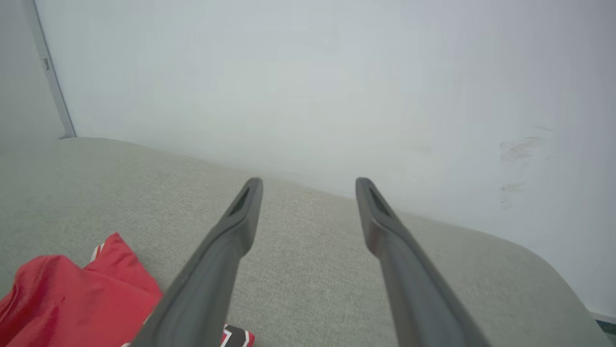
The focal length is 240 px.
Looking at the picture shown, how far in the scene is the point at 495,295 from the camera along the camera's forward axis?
0.923ft

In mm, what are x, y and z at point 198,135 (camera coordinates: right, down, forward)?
(-333, -108, 732)

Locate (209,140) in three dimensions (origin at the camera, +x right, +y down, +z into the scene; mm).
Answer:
(-298, -90, 729)

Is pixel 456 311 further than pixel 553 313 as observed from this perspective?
No

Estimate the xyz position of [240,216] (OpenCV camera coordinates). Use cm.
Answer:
(-2.3, 1.6, 8.2)

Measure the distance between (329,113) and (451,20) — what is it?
304mm

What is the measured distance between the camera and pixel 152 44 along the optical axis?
2.168 feet

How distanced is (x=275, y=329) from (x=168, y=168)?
39.8cm

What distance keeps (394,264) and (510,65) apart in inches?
22.50

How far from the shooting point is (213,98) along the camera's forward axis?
666 millimetres

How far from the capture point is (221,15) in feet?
1.873

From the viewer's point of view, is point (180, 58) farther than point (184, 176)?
Yes

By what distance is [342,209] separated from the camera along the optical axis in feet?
1.352

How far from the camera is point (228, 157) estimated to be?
28.66 inches

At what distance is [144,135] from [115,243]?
0.704 metres

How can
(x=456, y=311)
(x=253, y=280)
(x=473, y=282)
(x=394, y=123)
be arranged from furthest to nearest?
(x=394, y=123), (x=473, y=282), (x=253, y=280), (x=456, y=311)

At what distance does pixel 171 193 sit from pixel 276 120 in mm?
329

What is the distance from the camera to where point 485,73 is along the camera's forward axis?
45.6cm

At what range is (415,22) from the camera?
462 mm

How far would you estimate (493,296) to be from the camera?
0.280 m

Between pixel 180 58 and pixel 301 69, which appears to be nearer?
pixel 301 69

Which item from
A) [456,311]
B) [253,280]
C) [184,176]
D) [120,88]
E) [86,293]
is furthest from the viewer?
[120,88]

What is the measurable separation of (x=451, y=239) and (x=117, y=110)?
3.448 ft
